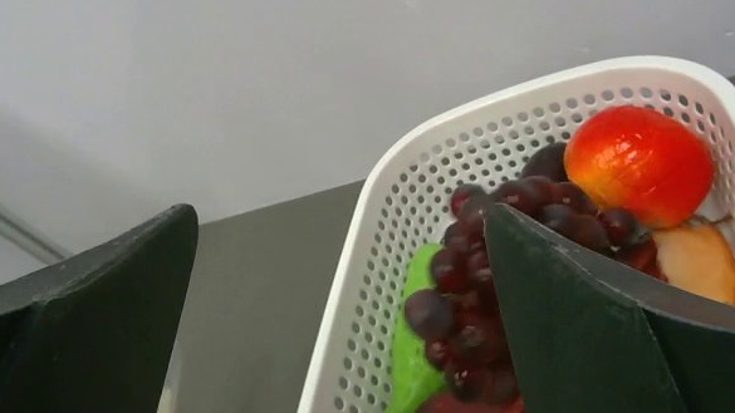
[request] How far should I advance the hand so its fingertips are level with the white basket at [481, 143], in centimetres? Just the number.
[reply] 16.9
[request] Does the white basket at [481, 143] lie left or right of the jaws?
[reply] right
